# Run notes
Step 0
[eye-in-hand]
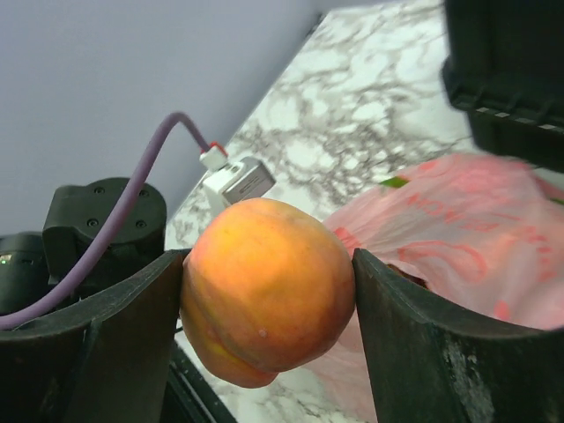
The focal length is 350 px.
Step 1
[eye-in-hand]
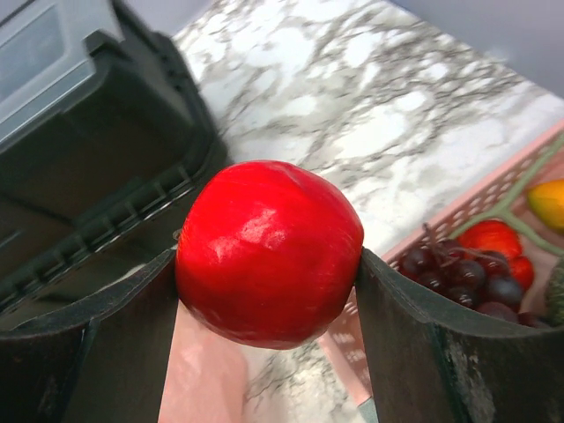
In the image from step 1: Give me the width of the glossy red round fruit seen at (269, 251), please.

0.066 metres

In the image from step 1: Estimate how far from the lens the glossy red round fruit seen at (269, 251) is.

0.111 metres

